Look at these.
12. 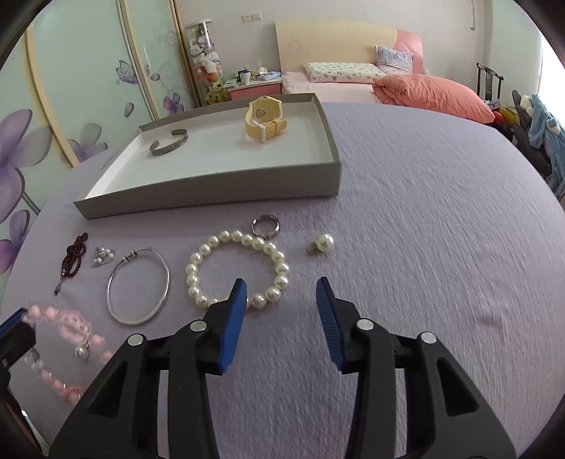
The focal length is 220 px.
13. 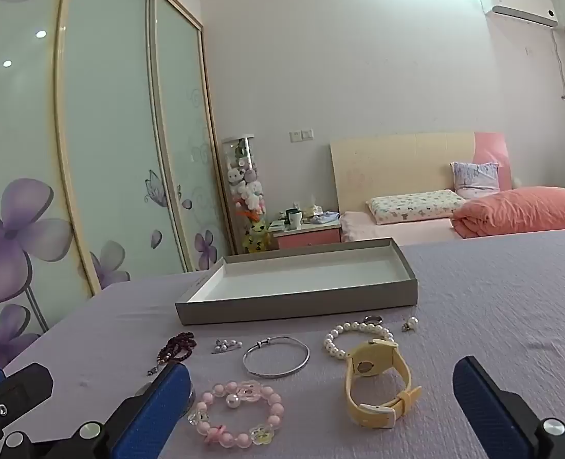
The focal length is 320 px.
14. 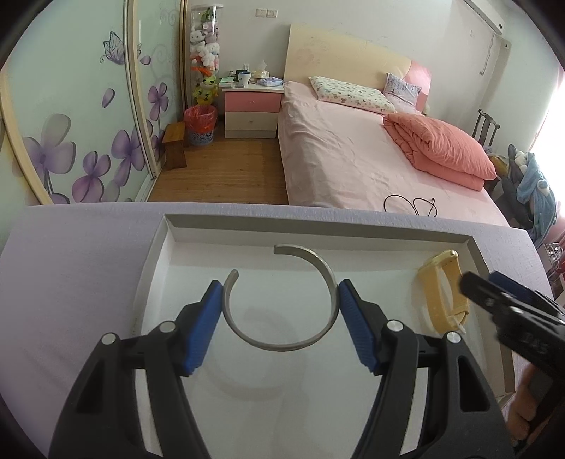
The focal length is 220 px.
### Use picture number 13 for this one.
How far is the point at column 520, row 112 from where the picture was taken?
about 2086 millimeters

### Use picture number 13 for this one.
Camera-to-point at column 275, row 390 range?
about 262 millimeters

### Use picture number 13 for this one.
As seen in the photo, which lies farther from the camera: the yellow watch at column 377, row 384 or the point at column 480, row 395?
the yellow watch at column 377, row 384

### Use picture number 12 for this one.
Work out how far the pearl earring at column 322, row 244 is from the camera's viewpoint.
about 145 millimeters

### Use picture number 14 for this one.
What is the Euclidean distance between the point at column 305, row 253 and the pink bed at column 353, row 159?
about 866 millimeters

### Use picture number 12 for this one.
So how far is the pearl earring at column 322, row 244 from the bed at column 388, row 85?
about 1358 millimeters

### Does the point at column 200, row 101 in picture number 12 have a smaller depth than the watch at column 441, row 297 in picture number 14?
nope

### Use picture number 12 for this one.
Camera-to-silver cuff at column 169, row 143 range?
about 297 millimeters

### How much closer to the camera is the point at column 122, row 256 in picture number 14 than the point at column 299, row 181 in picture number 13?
2316 millimeters

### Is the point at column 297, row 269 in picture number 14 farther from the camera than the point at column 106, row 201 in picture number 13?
nope

